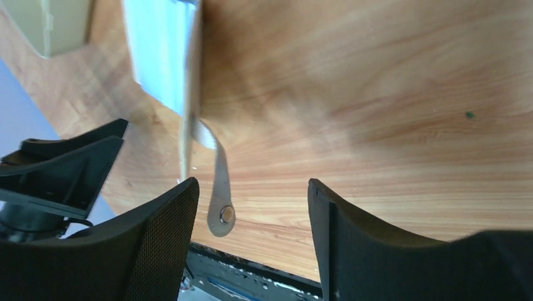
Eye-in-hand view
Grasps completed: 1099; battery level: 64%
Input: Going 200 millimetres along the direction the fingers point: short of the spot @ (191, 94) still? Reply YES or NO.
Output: NO.
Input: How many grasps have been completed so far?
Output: So far, 1099 grasps have been completed.
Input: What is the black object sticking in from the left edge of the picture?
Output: Part of a robotic gripper
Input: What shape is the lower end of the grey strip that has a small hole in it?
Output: Rounded
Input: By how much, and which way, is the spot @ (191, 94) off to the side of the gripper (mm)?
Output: Left: 50 millimetres.
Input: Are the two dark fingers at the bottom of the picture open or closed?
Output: Open, with a gap between them
